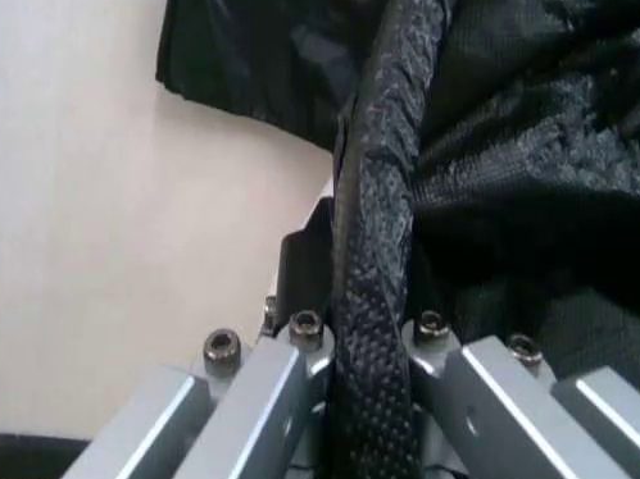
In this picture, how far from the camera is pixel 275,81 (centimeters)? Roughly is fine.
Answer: 37 centimeters
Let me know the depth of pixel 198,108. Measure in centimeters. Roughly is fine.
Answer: 38 centimeters
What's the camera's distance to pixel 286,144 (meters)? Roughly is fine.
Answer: 0.41 meters
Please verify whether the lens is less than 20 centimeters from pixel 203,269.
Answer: no
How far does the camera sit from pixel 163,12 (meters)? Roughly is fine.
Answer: 0.34 meters
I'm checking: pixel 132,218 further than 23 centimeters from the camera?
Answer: yes
